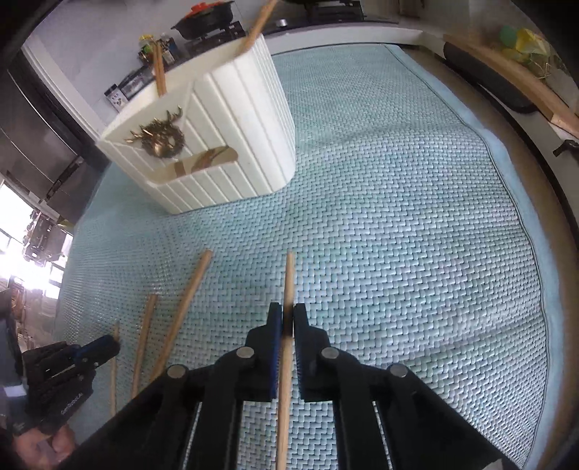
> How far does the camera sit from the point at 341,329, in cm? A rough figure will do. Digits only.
14
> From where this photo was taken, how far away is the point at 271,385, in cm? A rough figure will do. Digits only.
7
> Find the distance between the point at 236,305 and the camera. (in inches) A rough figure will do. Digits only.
7
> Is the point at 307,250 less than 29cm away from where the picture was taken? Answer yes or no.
Yes.
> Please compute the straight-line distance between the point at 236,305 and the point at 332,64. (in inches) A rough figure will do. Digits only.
18
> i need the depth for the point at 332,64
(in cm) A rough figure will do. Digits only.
31
